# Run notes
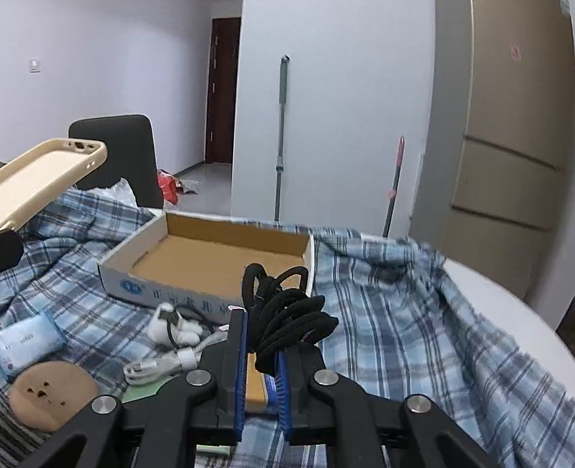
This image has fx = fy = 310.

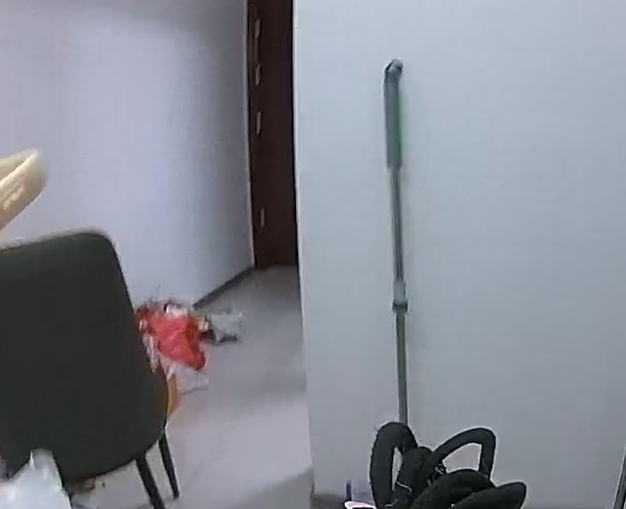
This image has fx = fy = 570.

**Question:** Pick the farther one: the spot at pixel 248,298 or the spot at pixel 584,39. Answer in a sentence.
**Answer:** Of the two, the spot at pixel 248,298 and the spot at pixel 584,39, the farther is the spot at pixel 248,298.

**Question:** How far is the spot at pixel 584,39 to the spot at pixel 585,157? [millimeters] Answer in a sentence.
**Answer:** The Euclidean distance from the spot at pixel 584,39 to the spot at pixel 585,157 measures 272mm.

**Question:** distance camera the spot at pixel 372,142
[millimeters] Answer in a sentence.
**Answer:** The range from the camera to the spot at pixel 372,142 is 1295mm.

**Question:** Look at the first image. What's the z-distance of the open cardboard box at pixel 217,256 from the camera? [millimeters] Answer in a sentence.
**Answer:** The z-distance from the camera to the open cardboard box at pixel 217,256 is 443mm.

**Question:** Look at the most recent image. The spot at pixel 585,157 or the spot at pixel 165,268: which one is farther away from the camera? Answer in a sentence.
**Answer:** Of the pair the spot at pixel 585,157 and the spot at pixel 165,268, the one farther out is the spot at pixel 165,268.

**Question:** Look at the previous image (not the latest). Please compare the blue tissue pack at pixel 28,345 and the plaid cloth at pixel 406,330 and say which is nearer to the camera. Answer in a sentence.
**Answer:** Depth-wise, of the blue tissue pack at pixel 28,345 and the plaid cloth at pixel 406,330, the nearer is the blue tissue pack.

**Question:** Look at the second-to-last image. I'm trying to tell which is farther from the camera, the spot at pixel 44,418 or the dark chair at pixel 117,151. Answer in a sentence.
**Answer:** Of the two, the spot at pixel 44,418 and the dark chair at pixel 117,151, the farther is the dark chair at pixel 117,151.

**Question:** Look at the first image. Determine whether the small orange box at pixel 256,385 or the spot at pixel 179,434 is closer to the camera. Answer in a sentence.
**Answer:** Out of the small orange box at pixel 256,385 and the spot at pixel 179,434, closest to the camera is the spot at pixel 179,434.

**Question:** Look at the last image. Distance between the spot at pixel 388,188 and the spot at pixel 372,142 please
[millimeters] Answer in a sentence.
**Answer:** The vector from the spot at pixel 388,188 to the spot at pixel 372,142 has a length of 115mm.

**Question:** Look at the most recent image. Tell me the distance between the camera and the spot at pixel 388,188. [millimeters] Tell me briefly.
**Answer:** The camera depth at the spot at pixel 388,188 is 1302mm.

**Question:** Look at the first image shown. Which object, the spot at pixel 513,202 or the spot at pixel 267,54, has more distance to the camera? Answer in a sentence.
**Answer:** Of the spot at pixel 513,202 and the spot at pixel 267,54, the more remote from the camera is the spot at pixel 267,54.

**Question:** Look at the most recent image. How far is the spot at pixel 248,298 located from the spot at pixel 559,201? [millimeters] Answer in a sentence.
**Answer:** The distance of the spot at pixel 248,298 from the spot at pixel 559,201 is about 2772mm.

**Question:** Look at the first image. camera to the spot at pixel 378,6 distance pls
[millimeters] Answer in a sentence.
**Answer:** The spot at pixel 378,6 appears at a camera distance of 1120mm.

